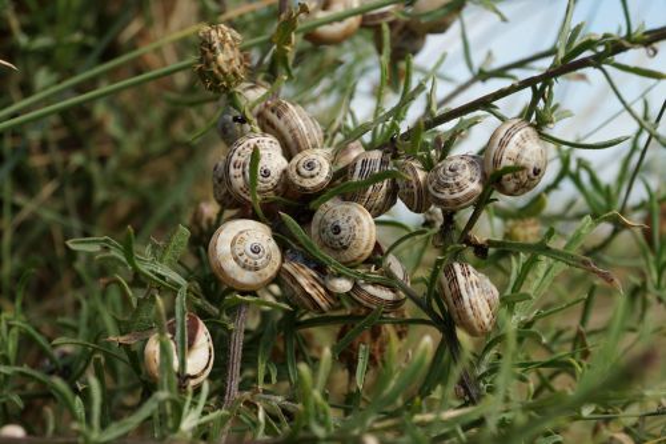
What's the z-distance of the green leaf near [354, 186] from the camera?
Roughly 248 mm
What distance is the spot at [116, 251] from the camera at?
Roughly 258 mm
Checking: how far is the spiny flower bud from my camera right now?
Roughly 268 mm
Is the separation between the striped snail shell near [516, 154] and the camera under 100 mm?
No
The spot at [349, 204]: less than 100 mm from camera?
No
